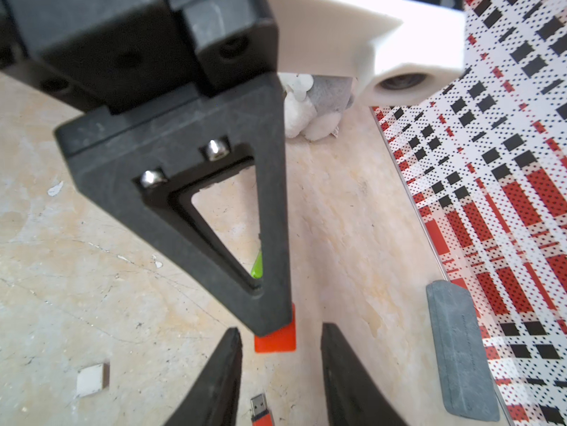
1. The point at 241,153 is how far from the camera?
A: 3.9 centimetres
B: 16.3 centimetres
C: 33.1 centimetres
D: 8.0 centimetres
D
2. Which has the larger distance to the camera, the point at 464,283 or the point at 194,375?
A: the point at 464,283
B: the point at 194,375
A
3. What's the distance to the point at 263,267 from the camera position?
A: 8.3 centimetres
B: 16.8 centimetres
A
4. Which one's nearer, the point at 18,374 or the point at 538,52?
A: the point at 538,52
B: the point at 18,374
B
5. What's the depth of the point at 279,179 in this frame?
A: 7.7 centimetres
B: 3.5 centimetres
A
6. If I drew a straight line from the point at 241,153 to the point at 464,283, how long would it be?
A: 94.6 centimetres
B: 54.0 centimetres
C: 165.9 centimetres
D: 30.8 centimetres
B
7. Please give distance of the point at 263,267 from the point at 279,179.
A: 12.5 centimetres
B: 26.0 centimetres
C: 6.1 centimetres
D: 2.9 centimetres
D
